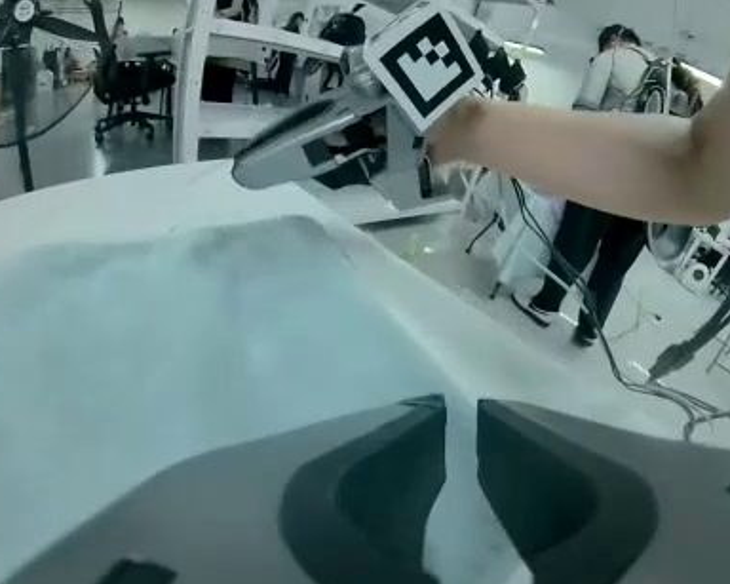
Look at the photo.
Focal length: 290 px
Q: Compute the depth of point column 318, row 406 in camera coordinates. Tell me briefly.
A: Its depth is about 6.8 inches.
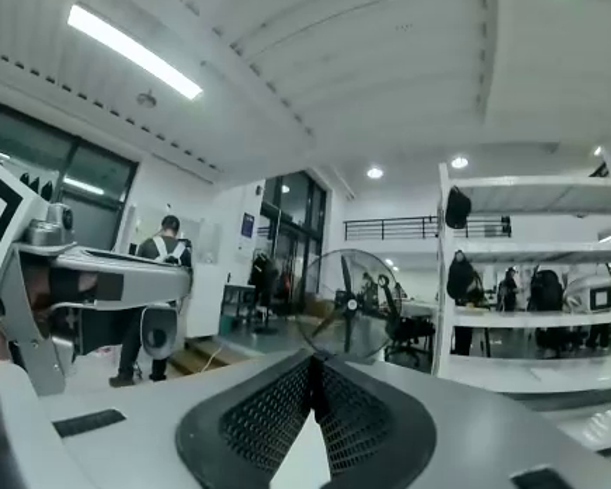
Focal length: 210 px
Q: Compute the depth of point column 249, row 186 in camera coordinates. Tell me briefly.
A: Its depth is about 160.1 inches.
